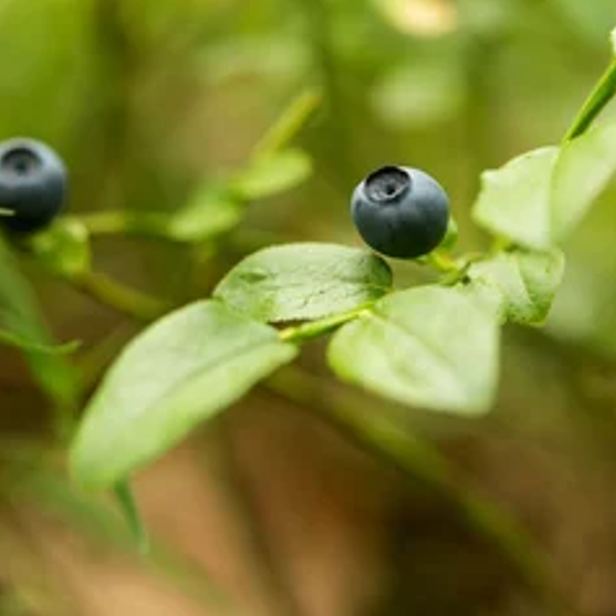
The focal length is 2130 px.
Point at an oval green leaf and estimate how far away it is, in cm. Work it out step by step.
Location: (170, 388)
Edges: (71, 466), (263, 323)
Size in pixels = √((263 - 71)² + (466 - 323)²) = 239 px
Actual size ≈ 1.7 cm
Distance = focal length · actual size / size in pixels = 2130 · 1.7 / 239 = 15.2 cm
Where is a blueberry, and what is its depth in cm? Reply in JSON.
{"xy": [401, 211], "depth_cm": 16.4}
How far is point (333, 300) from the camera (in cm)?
16.4
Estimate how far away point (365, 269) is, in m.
0.167
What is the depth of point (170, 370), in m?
0.156
